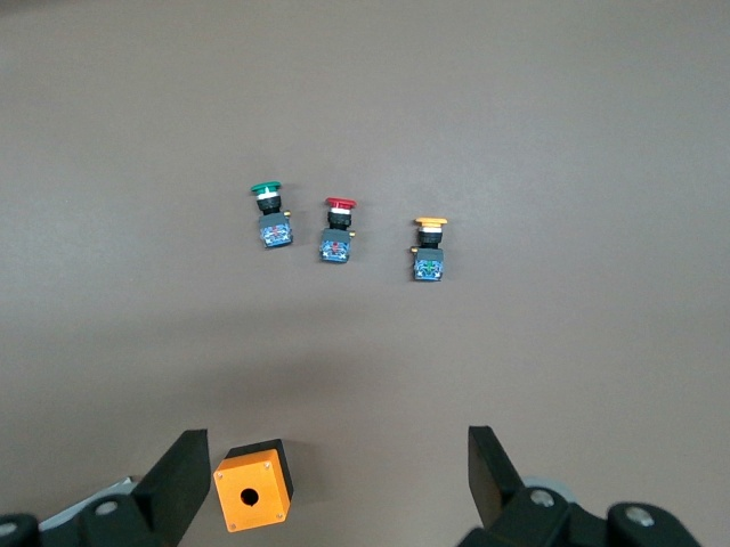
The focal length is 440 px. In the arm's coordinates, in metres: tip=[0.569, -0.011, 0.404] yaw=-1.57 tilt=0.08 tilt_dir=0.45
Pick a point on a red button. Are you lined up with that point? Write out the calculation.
Red button: pixel (339, 228)
Going straight down, the gripper lands at: (367, 307)
Error right in the image ≈ -0.034 m
Error up in the image ≈ 0.101 m
Image right, in the arm's axes = (cos(yaw), sin(yaw)) = (cos(-1.57), sin(-1.57)) = (0.001, -1.000)
Image up, in the arm's axes = (-sin(yaw), cos(yaw)) = (1.000, 0.001)
Move = error right × image right + error up × image up = -0.034 × (0.001, -1.000) + 0.101 × (1.000, 0.001) = (0.101, 0.034) m
Target = tip + move = (0.569, -0.011) + (0.101, 0.034) = (0.670, 0.023) m
Length of the move = √(0.101² + 0.034²) = 0.107 m
Lined up (within 0.02 m)? 0.107 ≥ 0.02, so no
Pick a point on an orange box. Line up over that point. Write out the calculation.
Orange box: pixel (253, 489)
Going straight down, the gripper lands at: (367, 307)
Error right in the image ≈ -0.137 m
Error up in the image ≈ -0.212 m
Image right, in the arm's axes = (cos(yaw), sin(yaw)) = (cos(-1.57), sin(-1.57)) = (0.001, -1.000)
Image up, in the arm's axes = (-sin(yaw), cos(yaw)) = (1.000, 0.001)
Move = error right × image right + error up × image up = -0.137 × (0.001, -1.000) + (-0.212) × (1.000, 0.001) = (-0.212, 0.137) m
Target = tip + move = (0.569, -0.011) + (-0.212, 0.137) = (0.357, 0.126) m
Length of the move = √((-0.212)² + 0.137²) = 0.252 m
Lined up before moving (within 0.02 m)? 0.252 ≥ 0.02, so no
